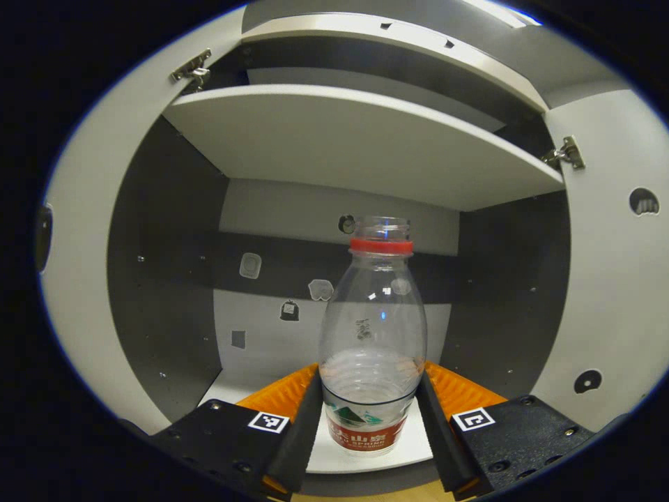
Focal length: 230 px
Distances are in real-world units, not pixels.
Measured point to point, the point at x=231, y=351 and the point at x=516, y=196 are 57.9 cm apart.
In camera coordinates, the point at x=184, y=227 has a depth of 23.9 cm.
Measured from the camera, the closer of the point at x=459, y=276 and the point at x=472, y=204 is the point at x=472, y=204.
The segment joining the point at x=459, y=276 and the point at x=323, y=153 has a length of 35.5 cm.
